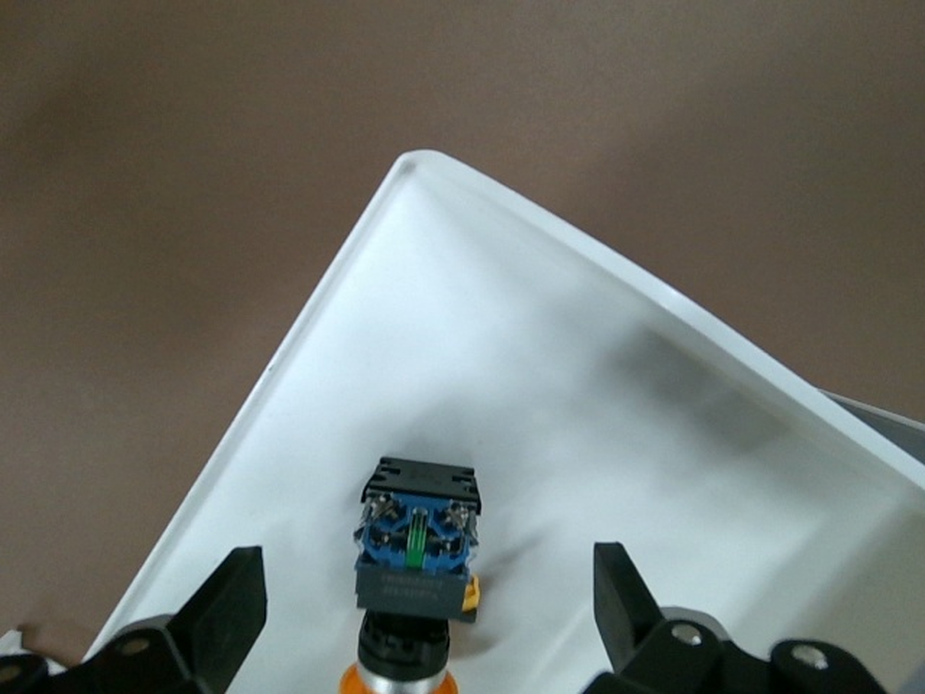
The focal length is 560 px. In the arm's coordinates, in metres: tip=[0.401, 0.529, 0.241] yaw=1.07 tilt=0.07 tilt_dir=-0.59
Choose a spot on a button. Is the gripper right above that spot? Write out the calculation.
Button: at (422, 586)
Spot straight below the gripper: (429, 552)
Error right in the image: about -0.002 m
Error up in the image: about -0.008 m
Image right, in the arm's axes = (cos(yaw), sin(yaw)) = (cos(1.07), sin(1.07)) = (0.480, 0.877)
Image up, in the arm's axes = (-sin(yaw), cos(yaw)) = (-0.877, 0.480)
Move = error right * image right + error up * image up = -0.002 * (0.480, 0.877) + (-0.008) * (-0.877, 0.480) = (0.006, -0.006) m
Target = tip + move = (0.401, 0.529) + (0.006, -0.006) = (0.407, 0.523) m
Distance to move = sqrt(0.006^2 + (-0.006)^2) = 0.008 m
Lined up (within 0.02 m)? 0.008 < 0.02, so yes
